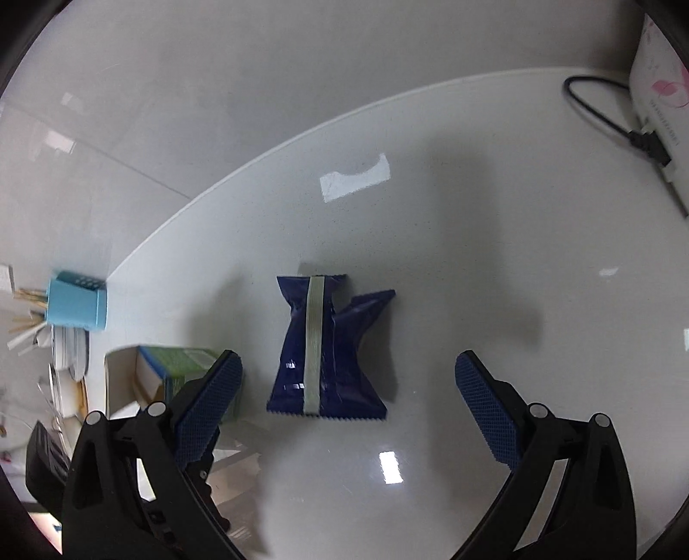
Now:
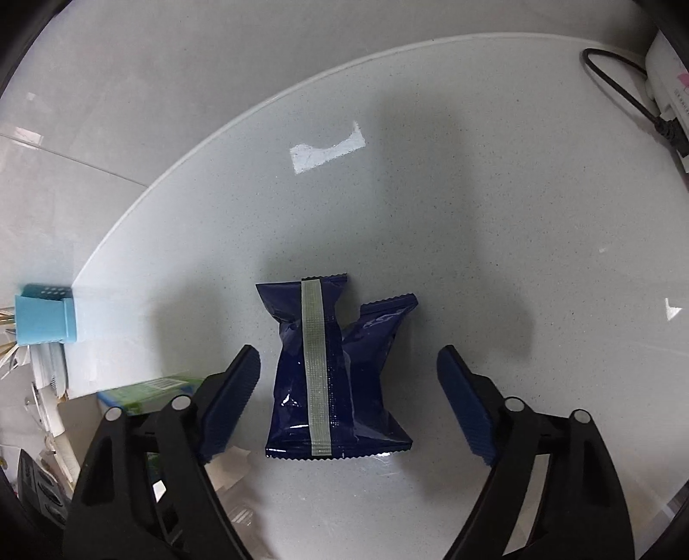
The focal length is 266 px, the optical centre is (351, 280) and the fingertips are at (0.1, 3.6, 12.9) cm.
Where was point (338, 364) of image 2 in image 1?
[329, 339]
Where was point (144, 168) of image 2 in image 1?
[190, 182]
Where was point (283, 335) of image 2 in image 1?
[293, 314]
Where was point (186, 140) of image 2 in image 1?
[229, 163]
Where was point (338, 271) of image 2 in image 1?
[344, 273]
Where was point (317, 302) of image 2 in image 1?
[319, 292]
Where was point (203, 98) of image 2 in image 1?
[245, 130]
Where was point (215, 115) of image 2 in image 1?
[256, 145]
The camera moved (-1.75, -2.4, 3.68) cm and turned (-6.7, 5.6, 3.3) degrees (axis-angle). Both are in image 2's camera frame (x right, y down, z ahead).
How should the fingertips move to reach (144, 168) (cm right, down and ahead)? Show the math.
In image 1: (190, 182)
Lens distortion: too large to triangulate
Estimated depth ≈ 16.2 cm
Right of the camera ≈ -17.9 cm
Down from the camera ≈ -9.7 cm
From the fingertips = (right, down, depth) - fingertips = (-17.9, -9.7, 16.2) - (0.1, 3.6, 12.9) = (-18.0, -13.3, 3.3) cm
Would closing now pinch that exact spot? no
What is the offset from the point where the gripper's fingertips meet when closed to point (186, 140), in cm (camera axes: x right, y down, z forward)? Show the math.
In image 1: (229, 163)
Lens distortion: too large to triangulate
Estimated depth ≈ 15.9 cm
Right of the camera ≈ -13.1 cm
Down from the camera ≈ -11.1 cm
From the fingertips = (right, down, depth) - fingertips = (-13.1, -11.1, 15.9) - (0.1, 3.6, 12.9) = (-13.2, -14.7, 3.0) cm
Would closing now pinch that exact spot? no
